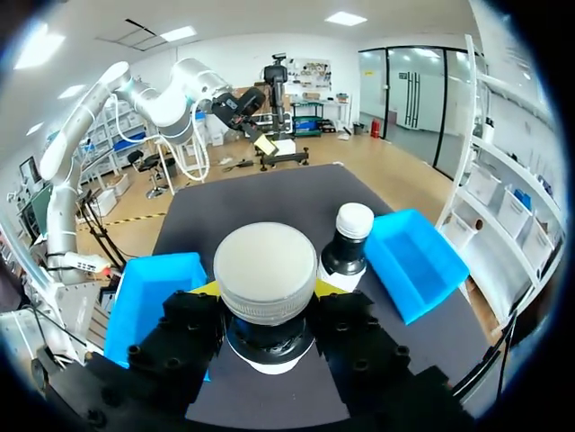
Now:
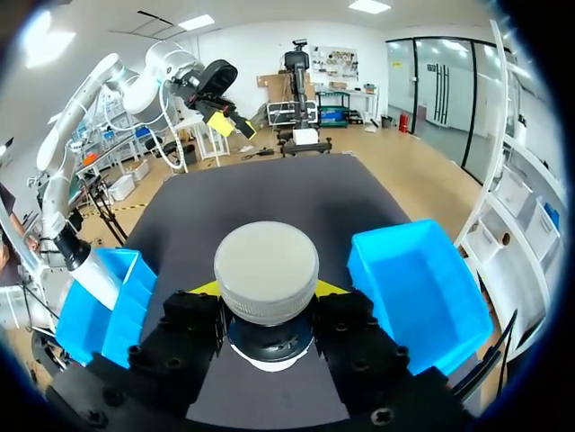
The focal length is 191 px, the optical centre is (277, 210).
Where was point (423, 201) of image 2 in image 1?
[398, 201]
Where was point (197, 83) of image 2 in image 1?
[234, 105]
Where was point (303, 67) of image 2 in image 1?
[281, 80]
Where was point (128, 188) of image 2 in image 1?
[111, 203]
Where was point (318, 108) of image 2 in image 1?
[293, 119]
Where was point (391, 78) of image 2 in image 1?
[363, 87]
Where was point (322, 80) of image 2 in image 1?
[297, 91]
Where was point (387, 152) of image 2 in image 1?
[361, 158]
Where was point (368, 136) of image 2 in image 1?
[342, 143]
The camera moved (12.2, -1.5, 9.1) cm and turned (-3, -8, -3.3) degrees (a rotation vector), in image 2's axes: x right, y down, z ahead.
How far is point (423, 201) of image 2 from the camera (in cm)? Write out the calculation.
Same point in image 1: (398, 201)
Lens distortion: too large to triangulate
Depth ≈ 154.0 cm
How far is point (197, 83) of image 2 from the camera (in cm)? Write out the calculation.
Same point in image 1: (234, 105)
Lens distortion: too large to triangulate
Depth ≈ 27.8 cm
